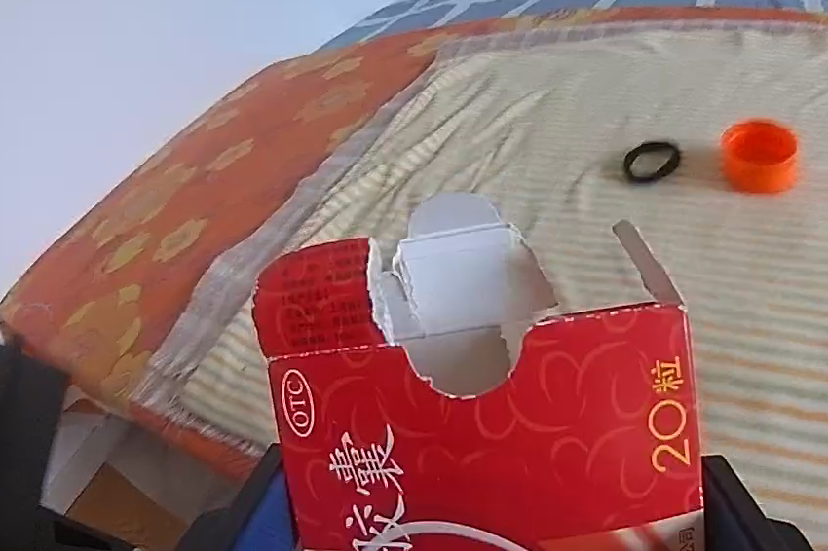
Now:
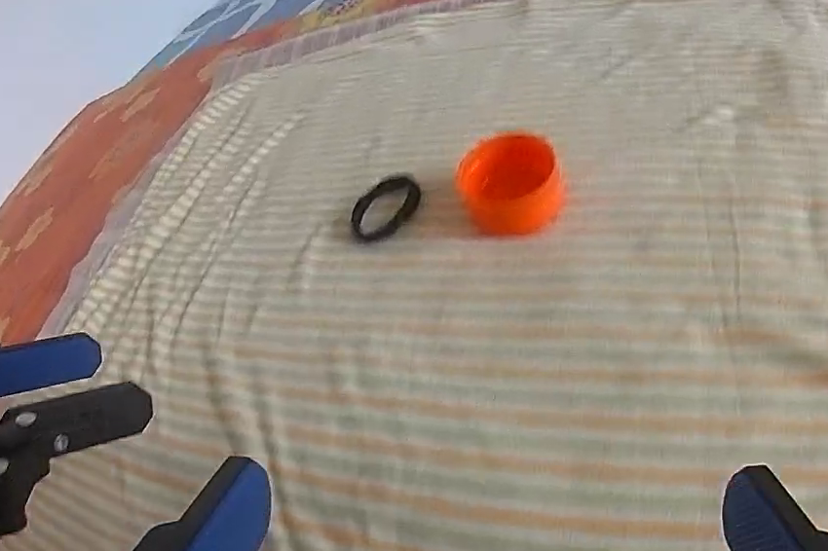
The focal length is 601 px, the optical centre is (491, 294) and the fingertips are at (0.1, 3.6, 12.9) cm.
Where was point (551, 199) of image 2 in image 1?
[789, 172]
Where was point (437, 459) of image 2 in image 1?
[720, 328]
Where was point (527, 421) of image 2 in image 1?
[785, 309]
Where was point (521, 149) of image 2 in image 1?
[770, 132]
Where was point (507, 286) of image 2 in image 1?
[758, 225]
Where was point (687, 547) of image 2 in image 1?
out of view
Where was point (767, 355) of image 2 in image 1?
out of view
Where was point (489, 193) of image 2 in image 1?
[746, 157]
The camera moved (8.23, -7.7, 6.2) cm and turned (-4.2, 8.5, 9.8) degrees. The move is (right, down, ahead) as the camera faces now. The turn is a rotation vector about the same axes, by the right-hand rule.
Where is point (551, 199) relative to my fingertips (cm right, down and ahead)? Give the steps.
Same point in image 1: (789, 172)
Lens distortion: too large to triangulate
Depth by eye ≈ 26.1 cm
Right of the camera = (x - centre x) × depth / focal length = (551 - 491) × 26.1 / 601 = 2.6 cm
Down from the camera = (y - centre y) × depth / focal length = (199 - 294) × 26.1 / 601 = -4.1 cm
From the fingertips = (right, down, depth) - fingertips = (2.6, -4.1, 26.1) - (0.1, 3.6, 12.9) = (2.5, -7.7, 13.2) cm
Between the fingers? no
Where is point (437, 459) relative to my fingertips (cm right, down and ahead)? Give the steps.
Same point in image 1: (720, 328)
Lens distortion: small
Without the rotation = (720, 328) rotated by (4.2, -8.5, -9.8) degrees = (622, 253)
Disparity in y = 253 - 459 = -206 px
Pixels from centre = 253 - 294 = -41 px
Depth = (focal length × move down - pixels from centre × move ahead) / disparity = (601 × (-7.7) - (-41) × 6.2) / (-206) = (-4627.7 - (-254.2)) / (-206) = -4373.5 / (-206) = 21.2 cm
Right of the camera ≈ -2.0 cm
Down from the camera ≈ 6.0 cm
From the fingertips = (right, down, depth) - fingertips = (-2.0, 6.0, 21.2) - (0.1, 3.6, 12.9) = (-2.1, 2.4, 8.3) cm
Between the fingers? no
